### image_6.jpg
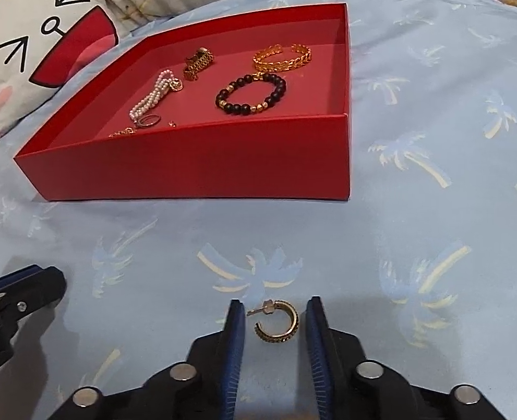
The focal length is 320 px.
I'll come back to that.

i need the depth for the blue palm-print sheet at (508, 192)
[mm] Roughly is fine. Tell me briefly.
It's 141 mm away.

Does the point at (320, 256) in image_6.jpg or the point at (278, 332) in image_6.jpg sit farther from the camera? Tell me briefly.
The point at (320, 256) in image_6.jpg is deeper.

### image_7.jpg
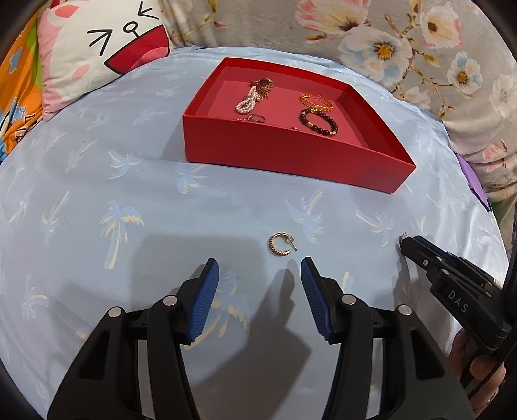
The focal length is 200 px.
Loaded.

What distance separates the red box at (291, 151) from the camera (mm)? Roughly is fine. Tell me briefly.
Estimated at 165 mm.

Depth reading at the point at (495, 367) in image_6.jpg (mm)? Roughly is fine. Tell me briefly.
88 mm, roughly.

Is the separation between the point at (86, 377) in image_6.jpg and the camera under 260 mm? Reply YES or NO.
YES.

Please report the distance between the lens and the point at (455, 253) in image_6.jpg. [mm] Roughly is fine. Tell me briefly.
Its depth is about 127 mm.

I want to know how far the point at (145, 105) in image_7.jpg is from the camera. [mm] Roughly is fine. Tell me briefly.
The point at (145, 105) in image_7.jpg sits about 229 mm away.

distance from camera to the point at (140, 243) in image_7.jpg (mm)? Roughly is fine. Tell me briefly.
125 mm from the camera.

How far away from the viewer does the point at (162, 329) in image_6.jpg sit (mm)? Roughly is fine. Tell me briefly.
About 135 mm.

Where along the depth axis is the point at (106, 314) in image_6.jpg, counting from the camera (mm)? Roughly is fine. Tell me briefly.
It's 147 mm away.

